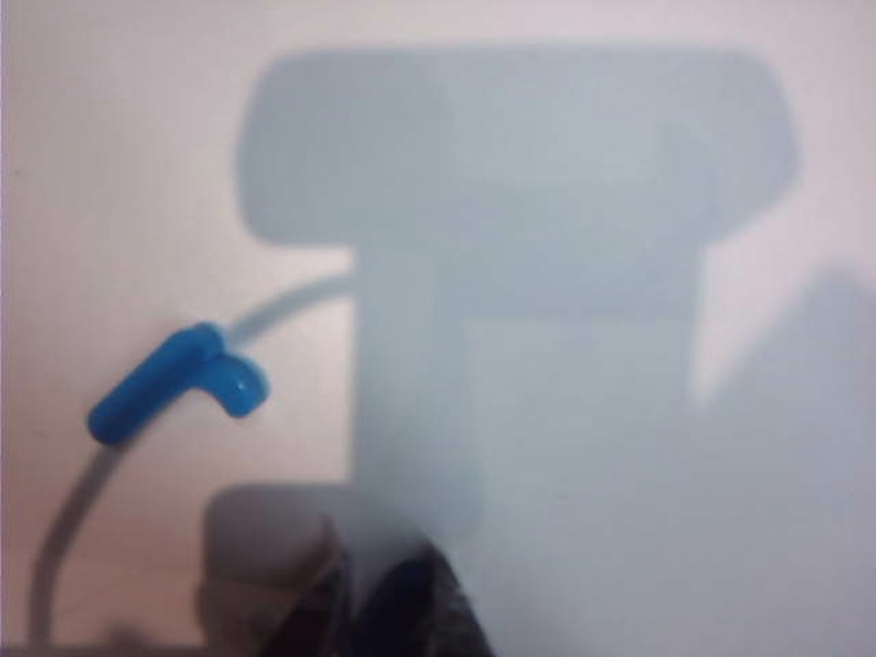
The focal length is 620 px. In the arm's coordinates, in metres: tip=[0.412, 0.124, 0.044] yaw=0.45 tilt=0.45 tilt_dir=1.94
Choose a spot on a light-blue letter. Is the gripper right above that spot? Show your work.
Light-blue letter: at (178, 382)
Where the gripper would land: (389, 554)
Offset right in the image ≈ -0.032 m
Offset up in the image ≈ 0.029 m
Image right, in the arm's axes = (cos(yaw), sin(yaw)) = (cos(0.45), sin(0.45)) = (0.900, 0.435)
Image up, in the arm's axes = (-sin(yaw), cos(yaw)) = (-0.435, 0.900)
Move = offset right × image right + offset up × image up = -0.032 × (0.900, 0.435) + 0.029 × (-0.435, 0.900) = (-0.041, 0.012) m
New position = tip + move = (0.412, 0.124) + (-0.041, 0.012) = (0.371, 0.136) m
Length of the move = √((-0.041)² + 0.012²) = 0.043 m
Lined up (within 0.02 m)? 0.043 ≥ 0.02, so no
